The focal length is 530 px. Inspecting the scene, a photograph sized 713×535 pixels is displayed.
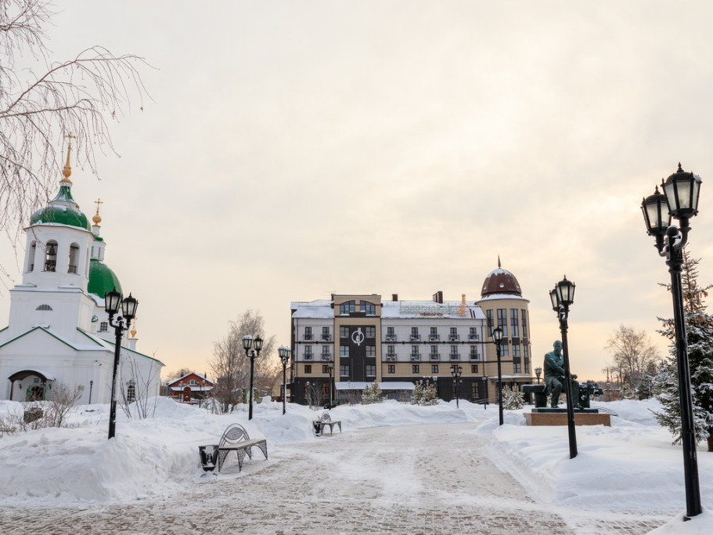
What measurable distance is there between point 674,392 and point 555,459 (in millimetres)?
3710

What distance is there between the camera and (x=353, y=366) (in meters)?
66.7

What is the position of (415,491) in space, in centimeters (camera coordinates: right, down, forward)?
(113, 430, 1020)

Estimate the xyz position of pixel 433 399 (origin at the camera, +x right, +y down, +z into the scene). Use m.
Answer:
(7.15, 12.16, 49.07)

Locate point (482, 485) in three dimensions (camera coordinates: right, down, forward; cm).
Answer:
(258, 445, 1087)

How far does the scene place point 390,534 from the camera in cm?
712

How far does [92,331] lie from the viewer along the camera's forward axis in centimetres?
4971

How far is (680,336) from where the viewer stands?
6407 millimetres

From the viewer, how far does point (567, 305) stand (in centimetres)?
1202

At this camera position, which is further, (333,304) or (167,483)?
(333,304)

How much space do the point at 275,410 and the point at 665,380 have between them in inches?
1084

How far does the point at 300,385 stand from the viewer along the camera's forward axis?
65280 millimetres

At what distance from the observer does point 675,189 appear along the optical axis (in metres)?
6.43

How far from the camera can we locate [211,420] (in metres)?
18.0

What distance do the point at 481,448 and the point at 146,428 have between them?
35.9 feet

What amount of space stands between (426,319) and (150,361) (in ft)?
119

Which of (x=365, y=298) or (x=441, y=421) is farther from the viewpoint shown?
(x=365, y=298)

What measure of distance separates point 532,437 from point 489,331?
5516cm

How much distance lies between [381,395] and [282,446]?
149 feet

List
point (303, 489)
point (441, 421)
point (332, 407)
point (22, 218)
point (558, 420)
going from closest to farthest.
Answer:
point (22, 218)
point (303, 489)
point (558, 420)
point (441, 421)
point (332, 407)

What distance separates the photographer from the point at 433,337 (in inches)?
2740

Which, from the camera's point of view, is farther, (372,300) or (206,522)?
(372,300)

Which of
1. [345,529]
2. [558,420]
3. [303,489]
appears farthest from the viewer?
[558,420]
